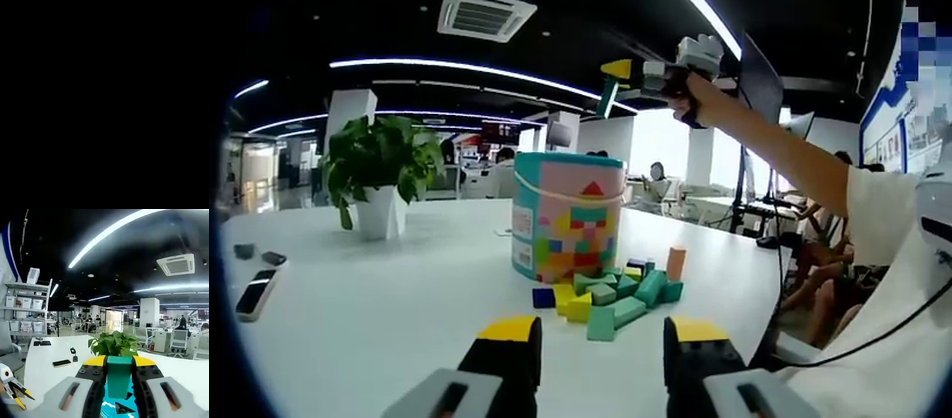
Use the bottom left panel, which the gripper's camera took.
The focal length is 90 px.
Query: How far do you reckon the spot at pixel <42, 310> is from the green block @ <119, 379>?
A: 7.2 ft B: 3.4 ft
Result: A: 7.2 ft
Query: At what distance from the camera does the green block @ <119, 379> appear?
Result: 0.3 ft.
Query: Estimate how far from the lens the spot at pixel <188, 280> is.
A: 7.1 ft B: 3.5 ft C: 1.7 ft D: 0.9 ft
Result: A: 7.1 ft
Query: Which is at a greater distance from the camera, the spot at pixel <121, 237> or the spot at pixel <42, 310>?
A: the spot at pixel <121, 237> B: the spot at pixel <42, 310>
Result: B: the spot at pixel <42, 310>
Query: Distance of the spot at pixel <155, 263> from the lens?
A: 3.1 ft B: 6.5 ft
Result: B: 6.5 ft
